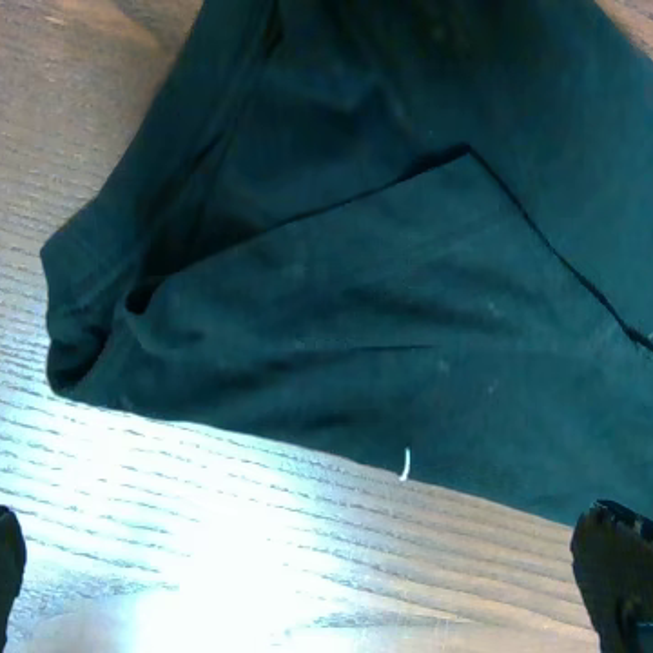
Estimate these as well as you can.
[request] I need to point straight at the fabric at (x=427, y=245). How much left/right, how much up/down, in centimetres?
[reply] right by 4.5 cm, up by 0.7 cm
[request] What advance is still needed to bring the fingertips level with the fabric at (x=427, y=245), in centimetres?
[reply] 12.6 cm
